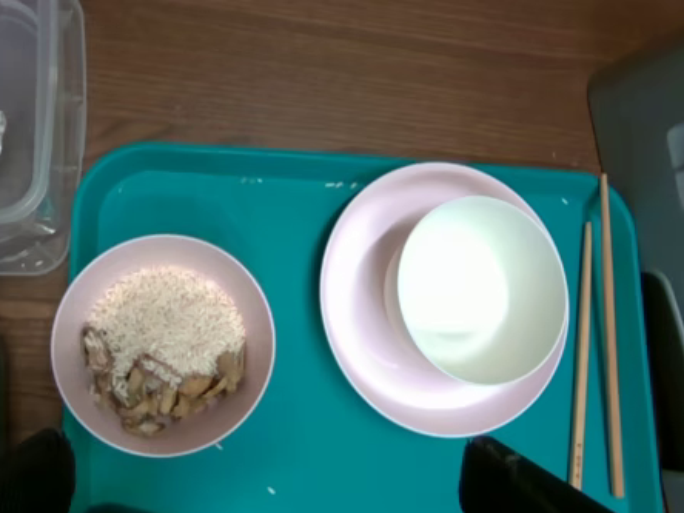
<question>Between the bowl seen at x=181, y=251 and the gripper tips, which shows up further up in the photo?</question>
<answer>the bowl seen at x=181, y=251</answer>
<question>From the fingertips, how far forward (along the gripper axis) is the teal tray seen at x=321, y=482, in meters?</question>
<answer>~0.164 m</answer>
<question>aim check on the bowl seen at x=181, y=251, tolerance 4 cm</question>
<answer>no</answer>
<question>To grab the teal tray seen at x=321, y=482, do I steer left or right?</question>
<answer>right</answer>
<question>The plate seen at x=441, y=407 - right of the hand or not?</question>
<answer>yes</answer>
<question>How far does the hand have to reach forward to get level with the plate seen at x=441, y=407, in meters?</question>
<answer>~0.197 m</answer>
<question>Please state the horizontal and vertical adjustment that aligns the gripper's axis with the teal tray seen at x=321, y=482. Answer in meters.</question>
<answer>right by 0.034 m; down by 0.191 m</answer>
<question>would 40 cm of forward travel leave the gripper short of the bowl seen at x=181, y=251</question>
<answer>no</answer>
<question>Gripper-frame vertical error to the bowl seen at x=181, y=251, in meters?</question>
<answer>down by 0.043 m</answer>
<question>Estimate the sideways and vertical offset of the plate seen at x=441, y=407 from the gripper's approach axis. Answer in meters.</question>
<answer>right by 0.117 m; down by 0.156 m</answer>
